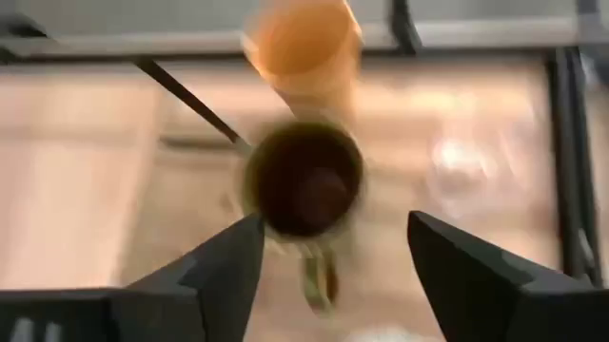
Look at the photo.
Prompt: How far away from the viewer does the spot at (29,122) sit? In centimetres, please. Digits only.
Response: 42.0

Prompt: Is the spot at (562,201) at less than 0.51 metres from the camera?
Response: yes

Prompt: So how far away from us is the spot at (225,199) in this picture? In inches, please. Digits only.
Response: 13.3

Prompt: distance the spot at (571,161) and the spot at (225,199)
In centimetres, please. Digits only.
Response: 32.7

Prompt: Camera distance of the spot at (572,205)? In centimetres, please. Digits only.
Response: 25.1

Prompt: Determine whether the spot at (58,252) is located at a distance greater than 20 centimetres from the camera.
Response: yes

